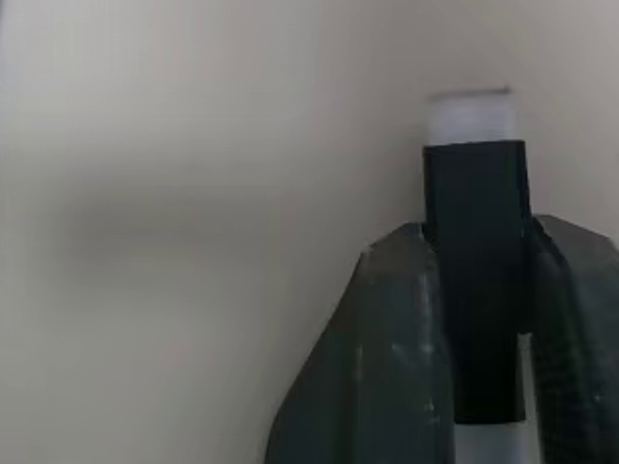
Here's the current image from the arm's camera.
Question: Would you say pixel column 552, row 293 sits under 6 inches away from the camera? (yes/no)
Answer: yes

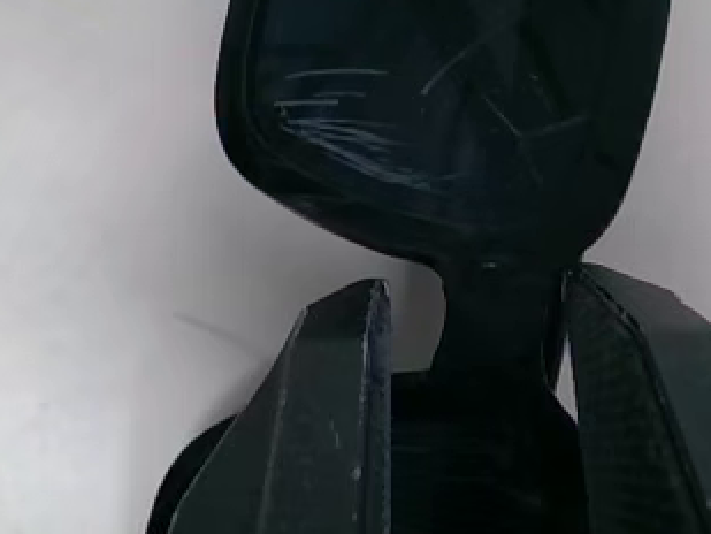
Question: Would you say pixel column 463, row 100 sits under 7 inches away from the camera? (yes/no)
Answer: yes

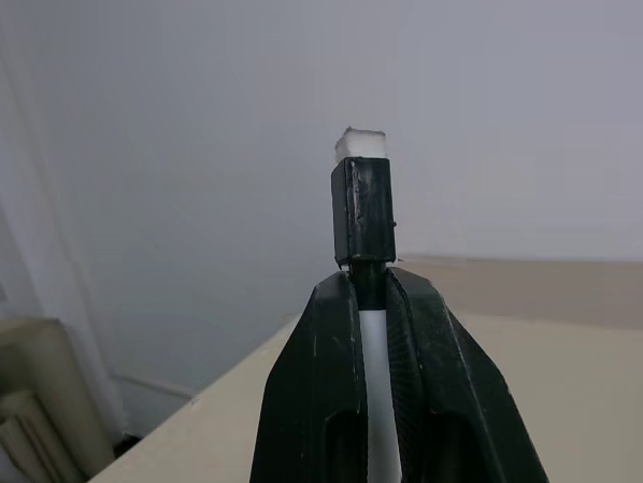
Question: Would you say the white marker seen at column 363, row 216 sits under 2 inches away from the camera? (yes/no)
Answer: no

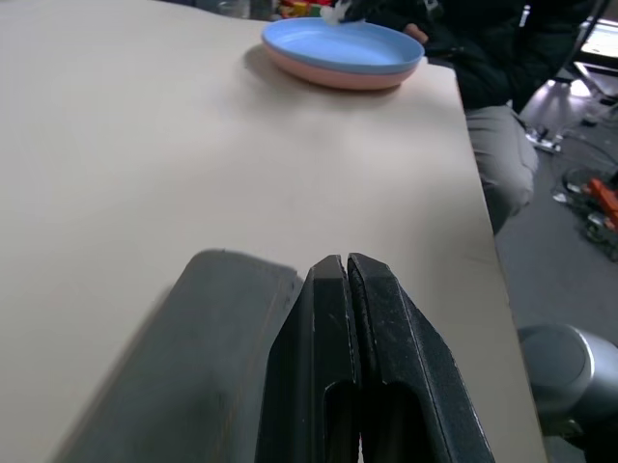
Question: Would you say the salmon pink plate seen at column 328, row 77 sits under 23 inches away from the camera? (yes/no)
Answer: yes

